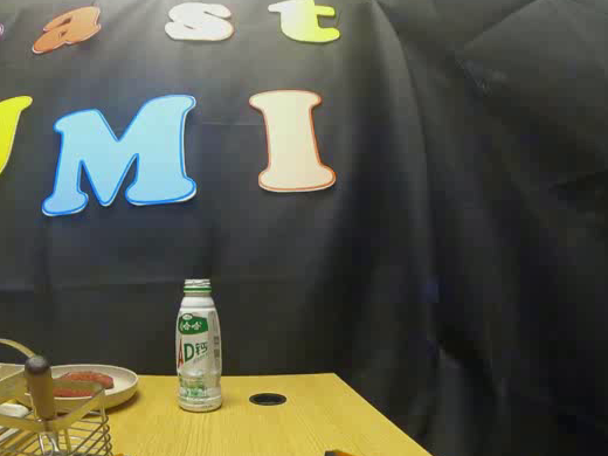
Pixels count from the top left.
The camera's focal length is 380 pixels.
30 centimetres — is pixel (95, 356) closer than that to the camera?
nope
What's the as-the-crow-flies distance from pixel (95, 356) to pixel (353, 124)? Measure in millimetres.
approx. 799 millimetres
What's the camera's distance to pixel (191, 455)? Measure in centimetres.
approx. 28.7 centimetres
